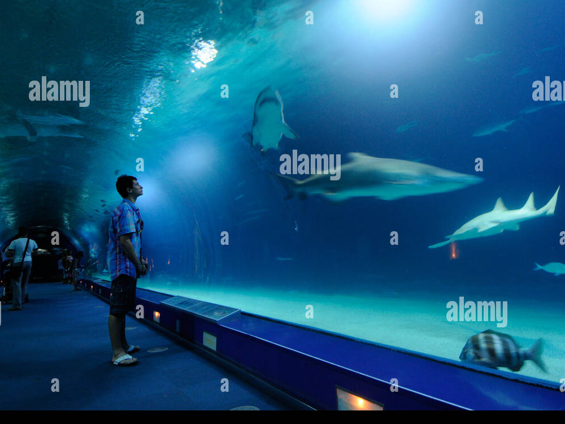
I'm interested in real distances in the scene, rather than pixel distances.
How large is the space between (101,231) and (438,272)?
3815 cm

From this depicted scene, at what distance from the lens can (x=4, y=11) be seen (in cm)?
600

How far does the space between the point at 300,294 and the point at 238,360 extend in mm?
20750

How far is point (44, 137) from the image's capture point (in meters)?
11.1

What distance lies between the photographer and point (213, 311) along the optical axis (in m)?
4.68

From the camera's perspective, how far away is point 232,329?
149 inches

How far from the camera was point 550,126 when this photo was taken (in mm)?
36141

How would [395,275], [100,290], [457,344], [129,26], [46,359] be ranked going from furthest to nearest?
[395,275] → [100,290] → [129,26] → [457,344] → [46,359]

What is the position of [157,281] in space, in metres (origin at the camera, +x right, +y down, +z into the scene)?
(-9.23, 5.17, 25.43)

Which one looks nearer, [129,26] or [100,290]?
[129,26]

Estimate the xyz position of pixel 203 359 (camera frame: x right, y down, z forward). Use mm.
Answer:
(-950, 1795, 4161)

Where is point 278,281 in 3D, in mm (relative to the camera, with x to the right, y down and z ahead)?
(-296, 7816, 37042)

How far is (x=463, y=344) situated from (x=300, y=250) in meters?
36.8

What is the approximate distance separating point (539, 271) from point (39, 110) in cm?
3831

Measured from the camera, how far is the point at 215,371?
3.71 meters

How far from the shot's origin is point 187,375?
3.61 m

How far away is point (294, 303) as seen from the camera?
616 inches

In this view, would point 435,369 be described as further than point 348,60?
No

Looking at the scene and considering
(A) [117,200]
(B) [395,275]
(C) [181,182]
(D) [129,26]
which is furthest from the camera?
(B) [395,275]

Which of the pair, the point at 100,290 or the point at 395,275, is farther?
the point at 395,275

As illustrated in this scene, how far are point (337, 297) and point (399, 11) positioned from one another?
1712 cm

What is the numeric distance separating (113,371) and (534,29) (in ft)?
81.3

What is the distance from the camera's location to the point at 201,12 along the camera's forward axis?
680 centimetres
